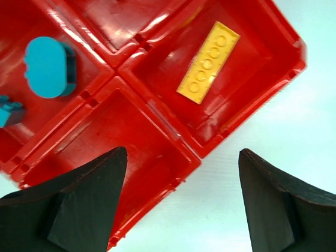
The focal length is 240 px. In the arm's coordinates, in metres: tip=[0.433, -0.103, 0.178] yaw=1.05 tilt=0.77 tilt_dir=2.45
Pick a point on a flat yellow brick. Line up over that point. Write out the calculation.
Flat yellow brick: pixel (208, 62)
Spot straight below the gripper: (171, 133)
Gap right in the image ≈ 0.050 m
Gap up in the image ≈ 0.076 m
Image right, in the arm's axes = (cos(yaw), sin(yaw)) = (cos(1.05), sin(1.05)) = (0.498, 0.867)
Image up, in the arm's axes = (-sin(yaw), cos(yaw)) = (-0.867, 0.498)
Move = gap right × image right + gap up × image up = 0.050 × (0.498, 0.867) + 0.076 × (-0.867, 0.498) = (-0.041, 0.081) m
Target = tip + move = (0.433, -0.103) + (-0.041, 0.081) = (0.392, -0.022) m
Length of the move = √((-0.041)² + 0.081²) = 0.091 m
Lined up already (within 0.02 m)? 0.091 ≥ 0.02, so no
